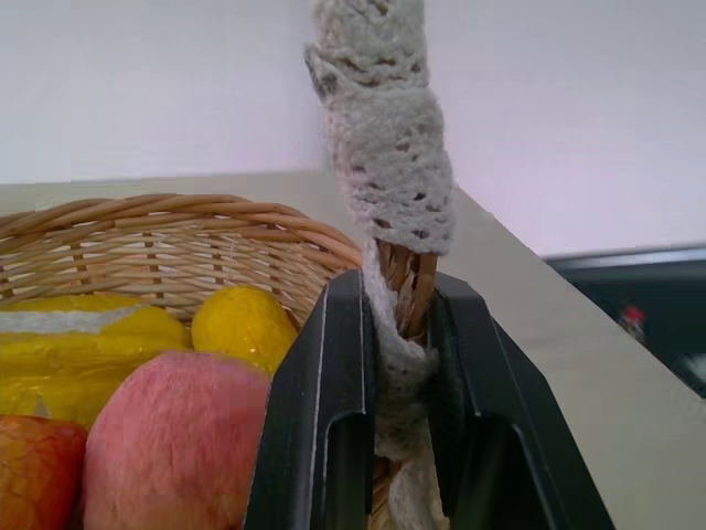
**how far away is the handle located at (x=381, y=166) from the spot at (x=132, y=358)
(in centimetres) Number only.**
15.2

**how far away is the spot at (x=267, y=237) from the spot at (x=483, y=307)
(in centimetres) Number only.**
15.1

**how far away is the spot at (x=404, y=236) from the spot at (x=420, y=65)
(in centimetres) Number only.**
2.6

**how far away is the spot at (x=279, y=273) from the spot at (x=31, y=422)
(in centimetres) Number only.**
11.7

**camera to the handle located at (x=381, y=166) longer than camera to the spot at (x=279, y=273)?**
No.

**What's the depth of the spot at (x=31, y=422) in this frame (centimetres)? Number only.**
12.0

